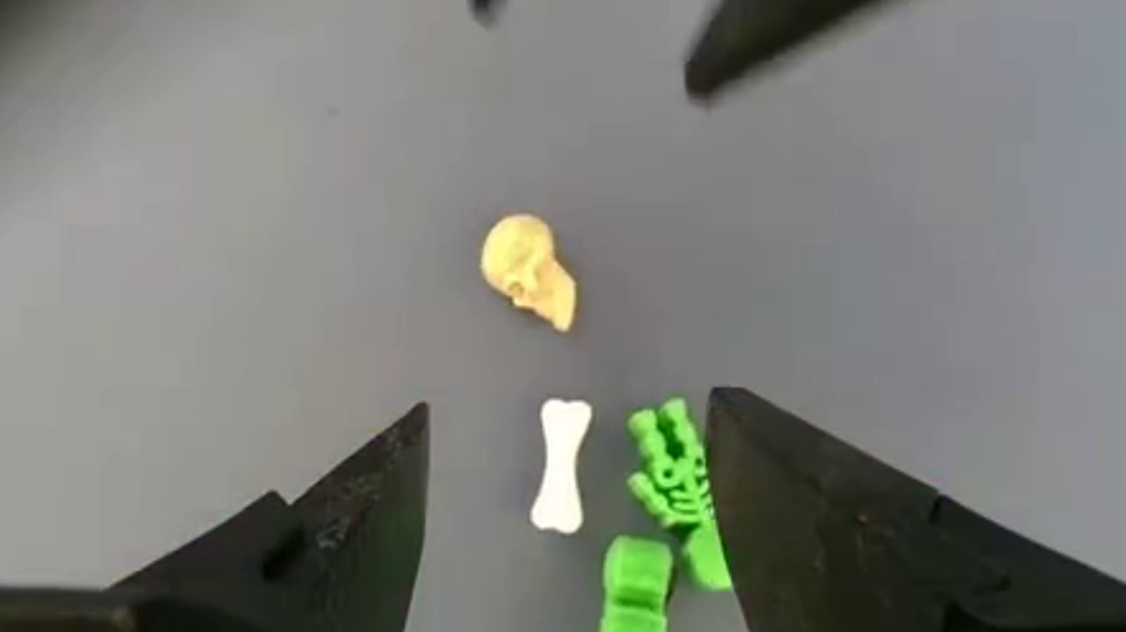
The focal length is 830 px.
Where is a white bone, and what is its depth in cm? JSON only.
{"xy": [564, 414], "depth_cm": 15.9}
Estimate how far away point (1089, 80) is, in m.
0.19
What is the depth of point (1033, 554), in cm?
6.3
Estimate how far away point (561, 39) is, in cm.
19.2
